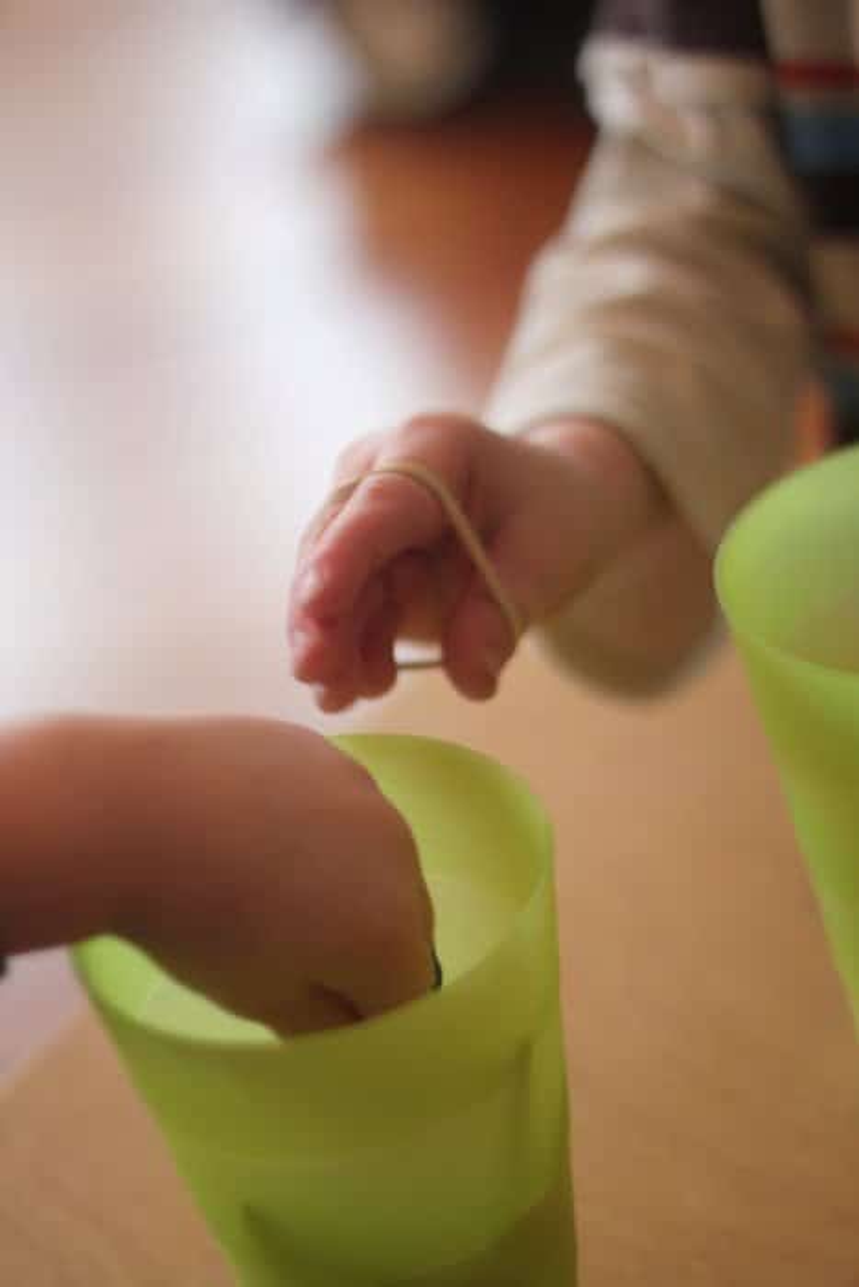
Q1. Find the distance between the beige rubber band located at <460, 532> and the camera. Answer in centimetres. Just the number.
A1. 54.3

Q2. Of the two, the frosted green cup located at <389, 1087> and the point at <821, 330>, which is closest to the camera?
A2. frosted green cup located at <389, 1087>

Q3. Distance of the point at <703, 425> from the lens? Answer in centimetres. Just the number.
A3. 69.4

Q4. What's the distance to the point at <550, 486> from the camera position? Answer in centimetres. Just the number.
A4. 59.1

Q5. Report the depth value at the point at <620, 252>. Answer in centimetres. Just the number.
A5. 76.6

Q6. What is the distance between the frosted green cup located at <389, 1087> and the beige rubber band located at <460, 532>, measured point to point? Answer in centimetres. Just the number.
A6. 15.1

